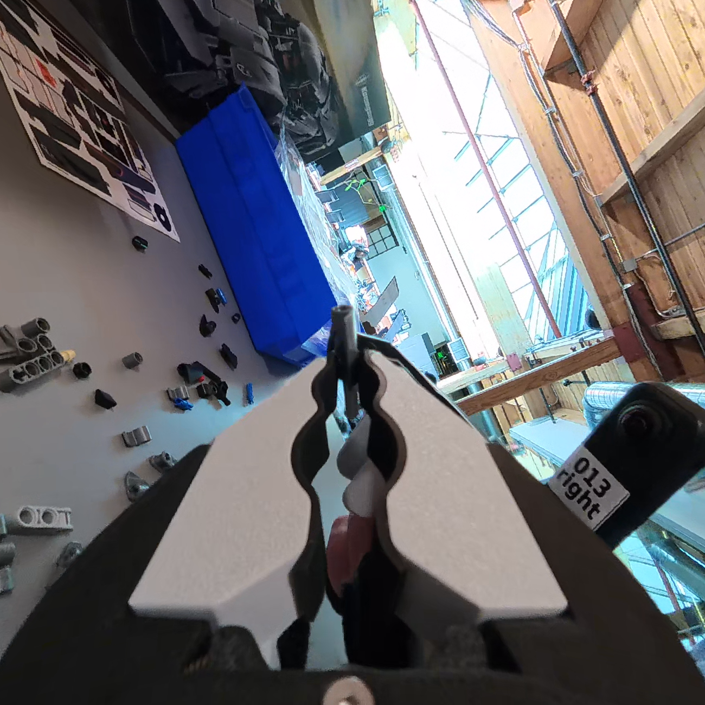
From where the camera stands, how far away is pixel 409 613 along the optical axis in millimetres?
66

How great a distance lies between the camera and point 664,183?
359.5cm

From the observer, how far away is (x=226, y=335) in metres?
0.417

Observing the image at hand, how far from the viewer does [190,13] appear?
1.539ft

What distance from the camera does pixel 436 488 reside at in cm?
8.0

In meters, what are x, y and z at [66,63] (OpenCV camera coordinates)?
(-0.216, -0.212, 0.360)

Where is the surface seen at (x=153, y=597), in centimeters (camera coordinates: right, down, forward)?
(-2.9, 3.7, 6.0)

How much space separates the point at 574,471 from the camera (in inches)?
9.04

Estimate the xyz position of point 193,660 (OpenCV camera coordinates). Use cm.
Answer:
(-2.1, 4.2, 5.4)

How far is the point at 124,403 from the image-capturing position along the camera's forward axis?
9.06 inches

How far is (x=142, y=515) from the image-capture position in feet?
0.243

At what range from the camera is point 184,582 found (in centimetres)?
6.2
